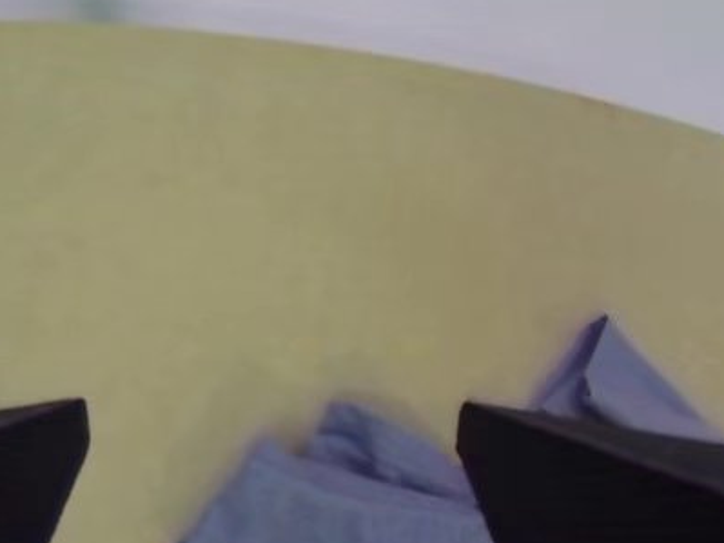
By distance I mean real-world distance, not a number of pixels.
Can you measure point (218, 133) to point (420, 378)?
Just about 8.6 inches.

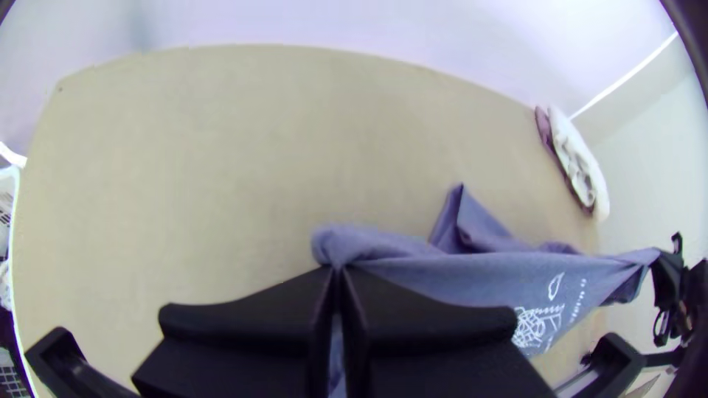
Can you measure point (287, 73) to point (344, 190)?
Just about 6.1 inches.

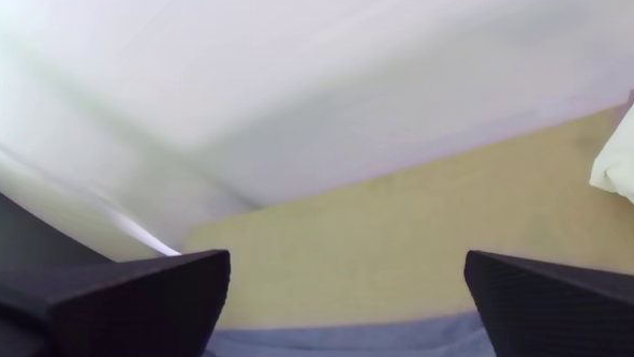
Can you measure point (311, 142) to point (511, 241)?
Just about 15.8 inches.

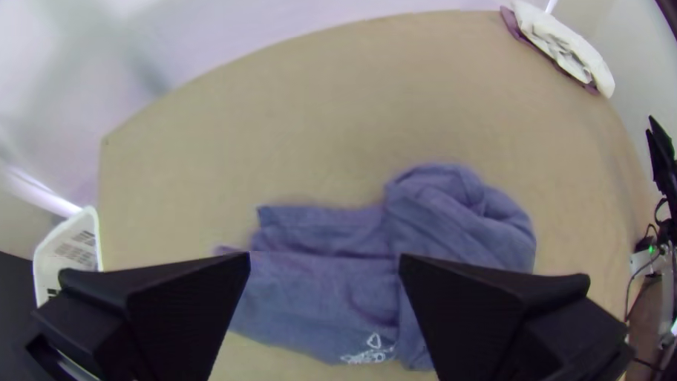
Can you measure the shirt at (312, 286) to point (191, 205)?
Just about 7.6 inches.

